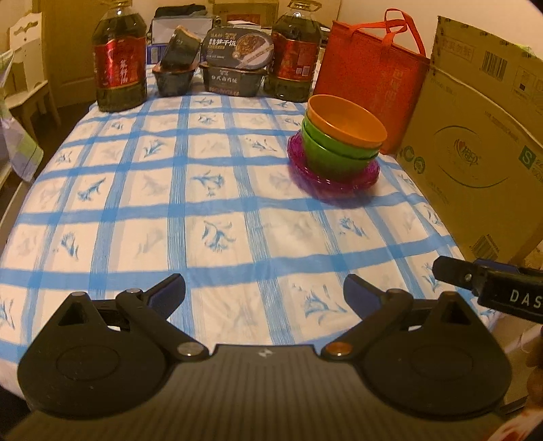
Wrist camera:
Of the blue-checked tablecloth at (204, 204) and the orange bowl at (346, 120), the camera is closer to the blue-checked tablecloth.
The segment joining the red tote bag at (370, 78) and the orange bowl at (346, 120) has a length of twenty-two centimetres.
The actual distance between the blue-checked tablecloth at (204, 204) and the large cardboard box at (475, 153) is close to fifty centimetres.
